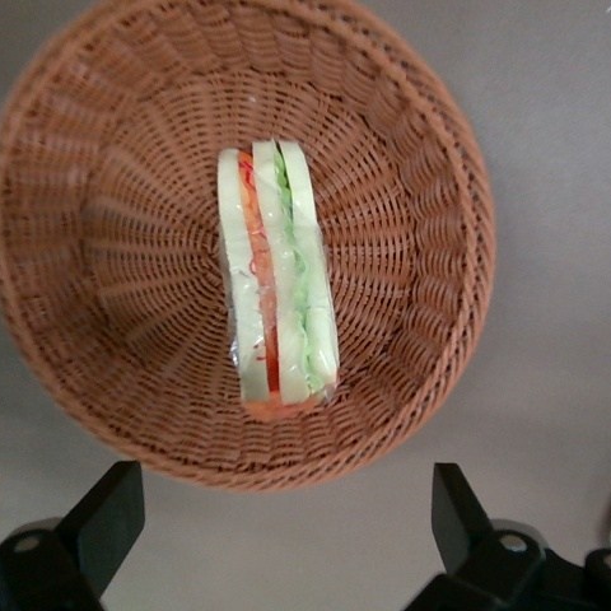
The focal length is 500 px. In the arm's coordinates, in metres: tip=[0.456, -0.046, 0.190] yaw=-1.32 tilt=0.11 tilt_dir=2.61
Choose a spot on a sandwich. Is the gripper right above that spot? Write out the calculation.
Sandwich: at (274, 293)
Spot straight below the gripper: (316, 375)
Gap right in the picture ≈ -0.021 m
Gap up in the picture ≈ 0.039 m
Picture right, in the arm's axes = (cos(yaw), sin(yaw)) = (cos(-1.32), sin(-1.32)) = (0.248, -0.969)
Picture up, in the arm's axes = (-sin(yaw), cos(yaw)) = (0.969, 0.248)
Move = gap right * picture right + gap up * picture up = -0.021 * (0.248, -0.969) + 0.039 * (0.969, 0.248) = (0.033, 0.030) m
New position = tip + move = (0.456, -0.046) + (0.033, 0.030) = (0.489, -0.016) m
Distance to move = sqrt(0.033^2 + 0.030^2) = 0.045 m
Lined up (within 0.02 m)? 0.045 >= 0.02, so no
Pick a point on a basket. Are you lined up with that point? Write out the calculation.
Basket: at (71, 280)
Spot straight below the gripper: (316, 375)
Gap right in the picture ≈ -0.167 m
Gap up in the picture ≈ 0.034 m
Picture right, in the arm's axes = (cos(yaw), sin(yaw)) = (cos(-1.32), sin(-1.32)) = (0.248, -0.969)
Picture up, in the arm's axes = (-sin(yaw), cos(yaw)) = (0.969, 0.248)
Move = gap right * picture right + gap up * picture up = -0.167 * (0.248, -0.969) + 0.034 * (0.969, 0.248) = (-0.008, 0.170) m
New position = tip + move = (0.456, -0.046) + (-0.008, 0.170) = (0.448, 0.124) m
Distance to move = sqrt((-0.008)^2 + 0.170^2) = 0.170 m
Lined up (within 0.02 m)? 0.170 >= 0.02, so no
